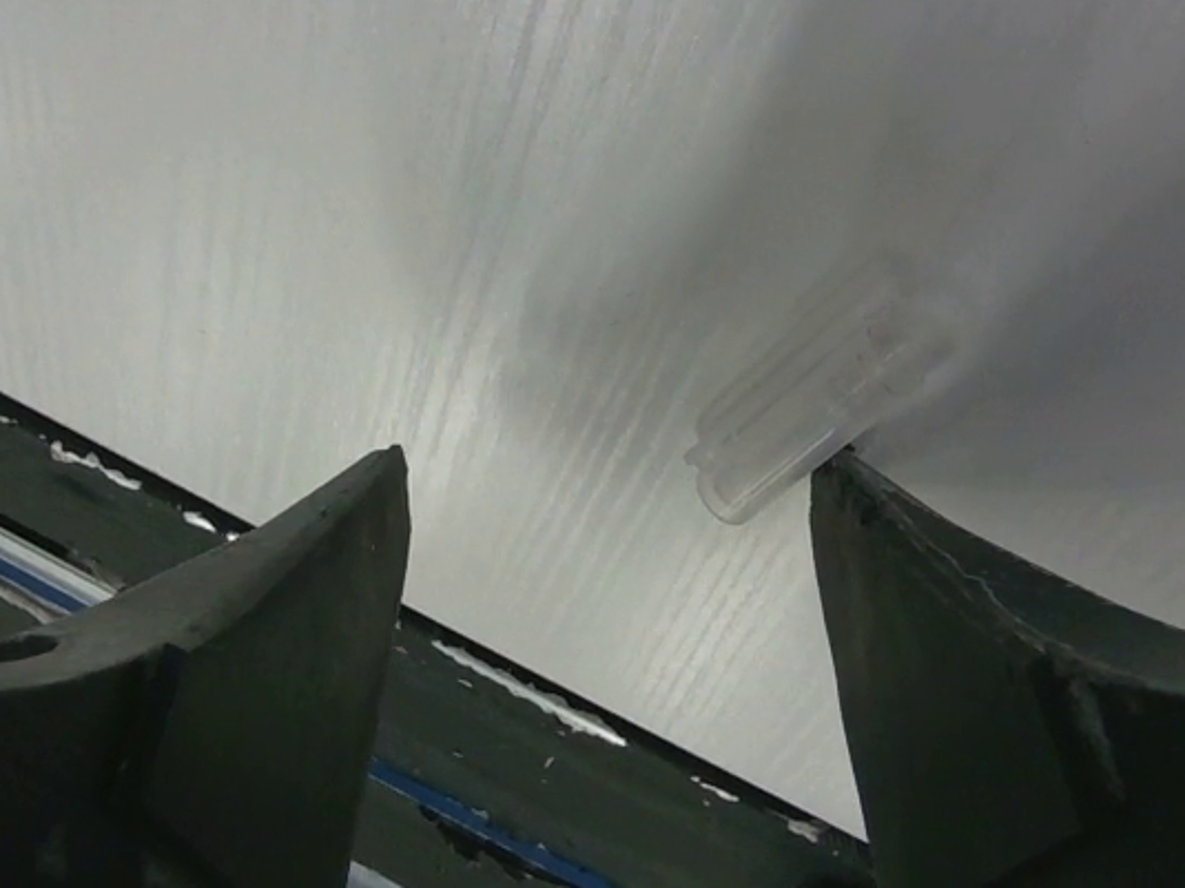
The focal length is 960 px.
In this image, is the small translucent tubular cap at (840, 373) narrower than 4 cm? Answer: yes
From this vantage point, how far off is the small translucent tubular cap at (840, 373)? Answer: It's roughly 14.1 cm from the lens.
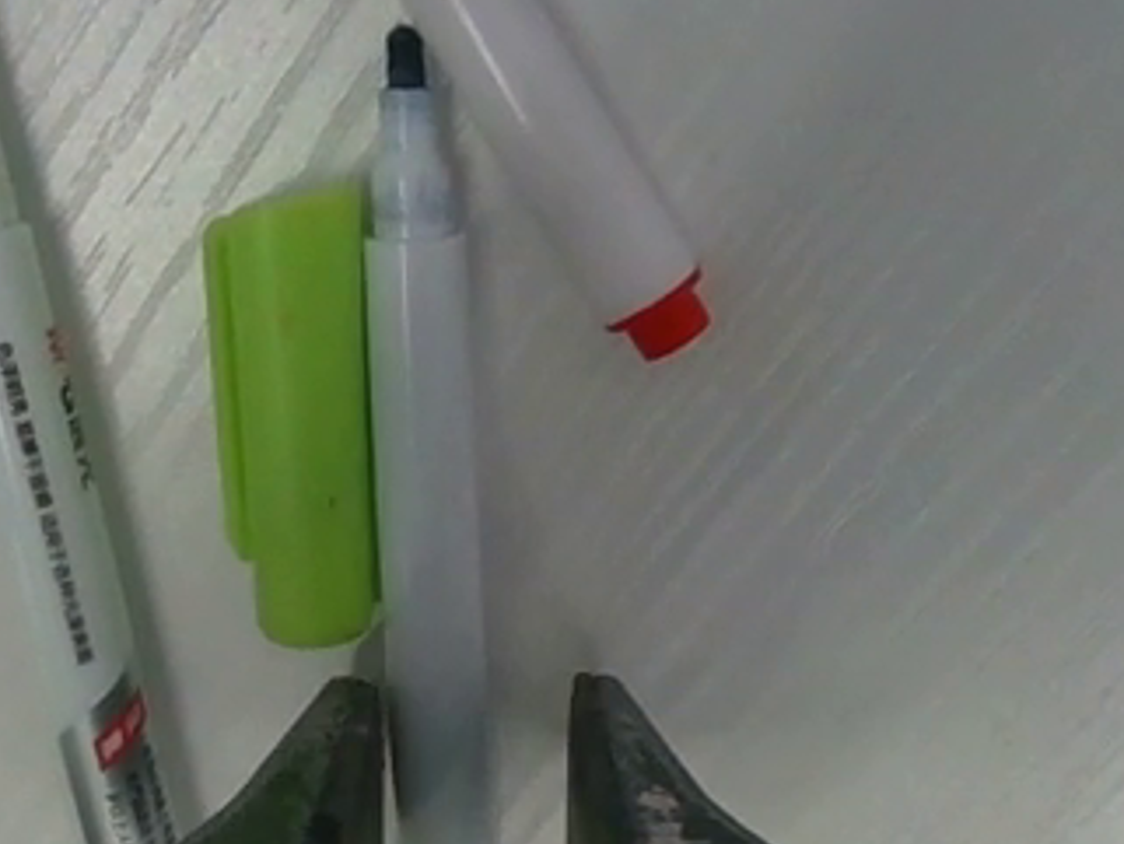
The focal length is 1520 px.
In this image, is the green cap at (278, 253) narrower than 3 cm? Answer: yes
From this vantage point, how far off is the red cap at (660, 327)? Answer: It's roughly 13.4 cm from the lens.
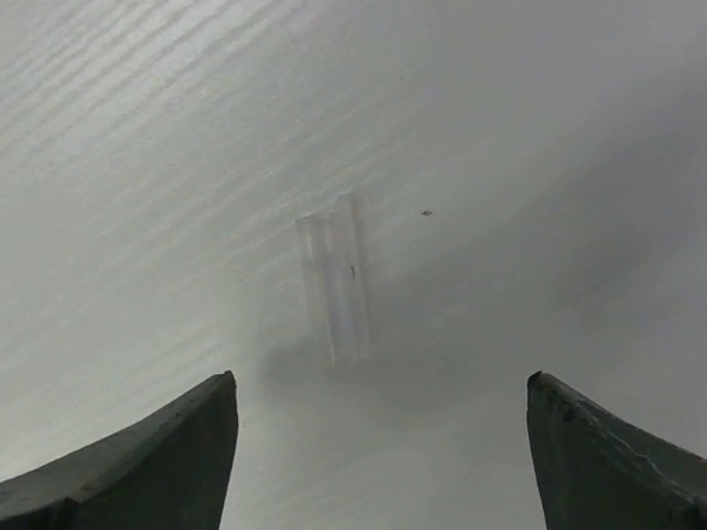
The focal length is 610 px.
From this vantage point, how far off is the small translucent tubular cap at (329, 247)? Answer: It's roughly 15.8 cm from the lens.
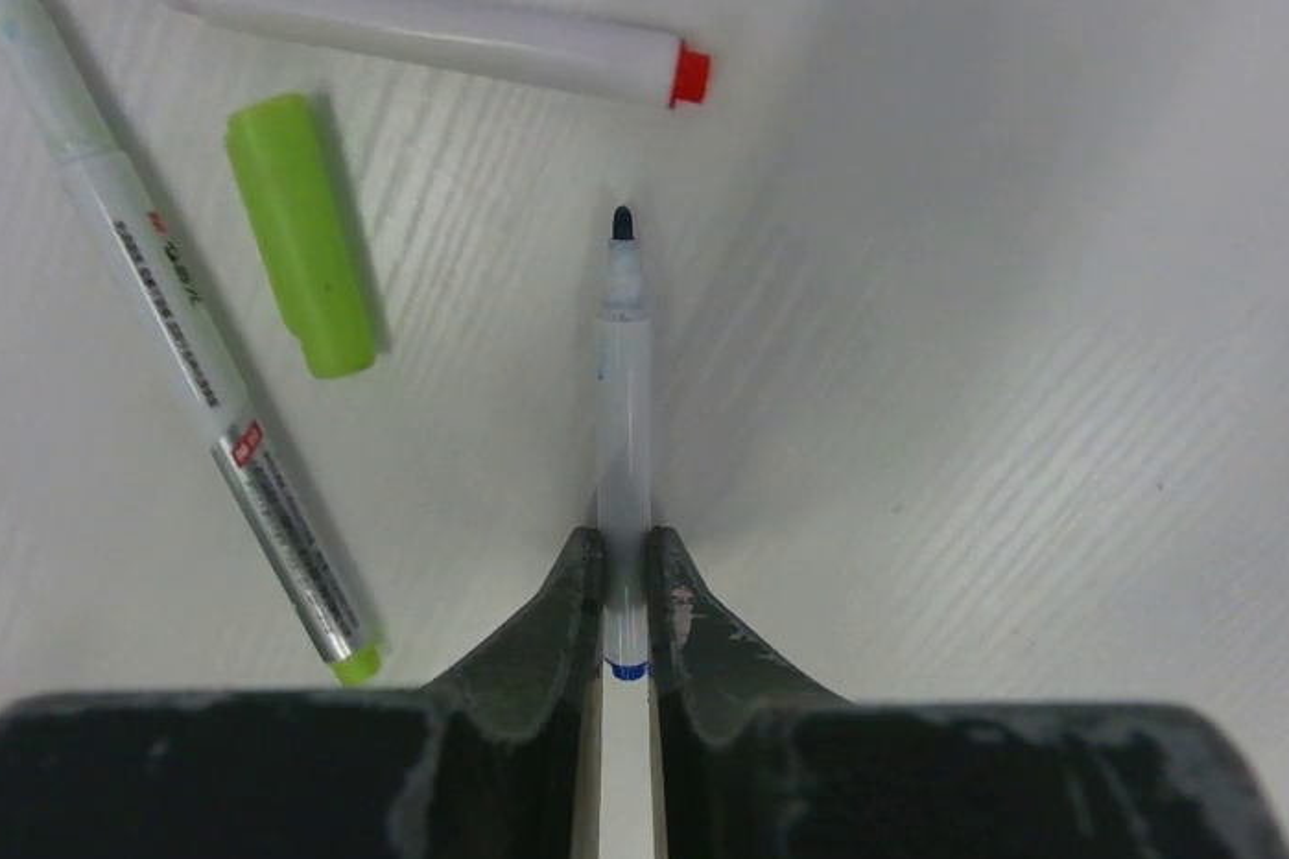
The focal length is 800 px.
From this vantage point, how far off is the green cap at (275, 142)? Answer: It's roughly 11.3 cm from the lens.
